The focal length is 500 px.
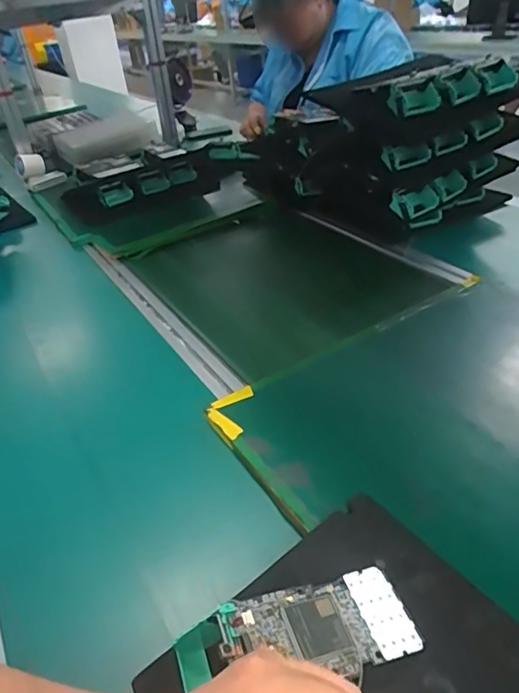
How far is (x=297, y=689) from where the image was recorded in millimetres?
222

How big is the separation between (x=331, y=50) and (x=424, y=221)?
0.86 m

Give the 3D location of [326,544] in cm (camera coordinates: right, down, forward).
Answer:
(5.7, 17.0, 43.1)

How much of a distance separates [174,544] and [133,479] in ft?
0.58

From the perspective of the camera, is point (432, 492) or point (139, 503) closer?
point (432, 492)

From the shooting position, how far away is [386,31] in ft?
4.87

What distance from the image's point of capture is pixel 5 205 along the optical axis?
1242mm

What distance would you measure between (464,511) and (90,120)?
2.08 metres

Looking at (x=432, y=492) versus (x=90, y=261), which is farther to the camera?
(x=90, y=261)

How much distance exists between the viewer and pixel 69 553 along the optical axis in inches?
47.53

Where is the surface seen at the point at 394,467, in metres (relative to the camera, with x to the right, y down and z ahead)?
(0.141, 0.127, 0.529)

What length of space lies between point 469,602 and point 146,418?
34.20 inches

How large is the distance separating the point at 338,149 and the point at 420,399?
0.68 meters

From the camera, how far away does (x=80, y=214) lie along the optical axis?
47.49 inches

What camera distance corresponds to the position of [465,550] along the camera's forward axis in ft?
1.51

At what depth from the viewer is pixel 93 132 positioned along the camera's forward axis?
1957 millimetres

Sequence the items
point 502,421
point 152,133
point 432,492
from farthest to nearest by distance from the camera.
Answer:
point 152,133, point 502,421, point 432,492

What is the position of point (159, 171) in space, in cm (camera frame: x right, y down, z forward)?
(-25.9, -45.3, 128.5)

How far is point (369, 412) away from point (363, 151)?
0.68m

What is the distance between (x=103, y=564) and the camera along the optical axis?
120.3 cm

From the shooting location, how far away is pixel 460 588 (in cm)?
39.3

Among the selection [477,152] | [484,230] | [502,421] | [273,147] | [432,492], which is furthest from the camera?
[273,147]

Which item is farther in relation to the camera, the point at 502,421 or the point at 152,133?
the point at 152,133
